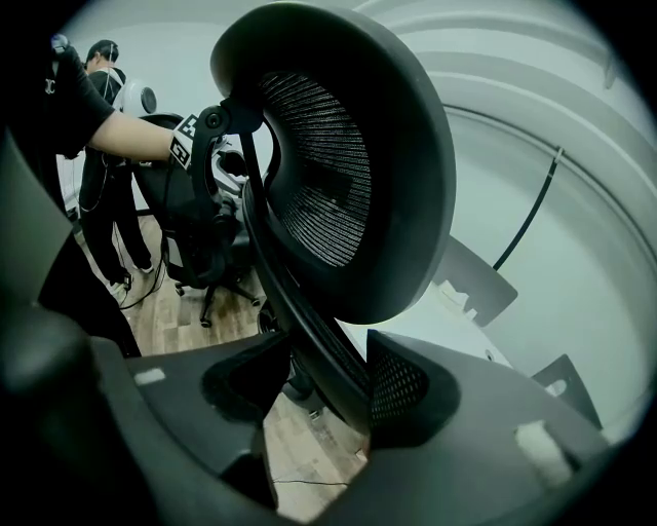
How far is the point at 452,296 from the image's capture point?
0.579m

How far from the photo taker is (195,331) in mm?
808

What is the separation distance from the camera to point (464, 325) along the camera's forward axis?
547mm

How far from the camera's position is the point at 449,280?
617 mm

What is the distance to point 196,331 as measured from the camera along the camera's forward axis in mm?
810

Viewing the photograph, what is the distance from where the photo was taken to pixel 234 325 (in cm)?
95.9
